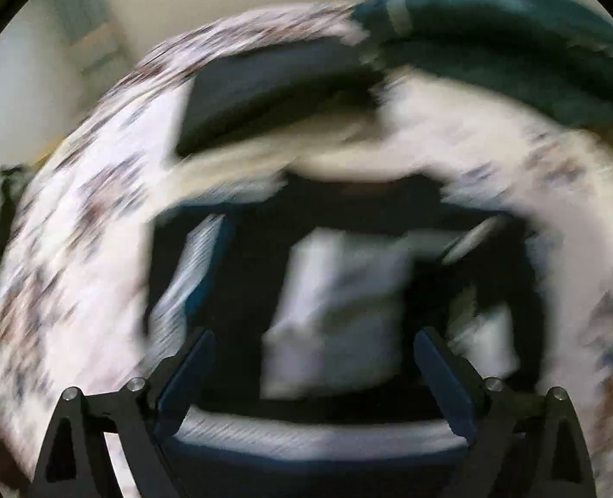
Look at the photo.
how far is pixel column 326, row 340 from pixel column 214, row 155 in real life
I need it in m. Reply in plain English.

Measured point to point, pixel column 214, row 155 and pixel column 326, row 340 are 0.267 m apart.

Which one is more distant from the lens: pixel column 332, row 195 or pixel column 161, row 90? Reply in plain English.

From the camera's viewpoint, the farther of pixel column 332, row 195 and pixel column 161, row 90 is pixel column 161, row 90.

pixel column 214, row 155 further from lens than pixel column 326, row 340
(yes/no)

Yes.

Work out how far pixel column 272, row 258 is from the camera's viewpoint. I need it in m. Reply in plain English.

The estimated depth of pixel column 272, row 258 from the camera is 0.259 m.

does pixel column 474, row 127 sit further than 0.7 m away from the lens
(yes/no)

No.

Please tell me the depth of pixel column 460, row 120 as seen from the camera. I need it in m. Reply in plain English.

From the viewpoint of this photo, pixel column 460, row 120 is 0.328 m away.

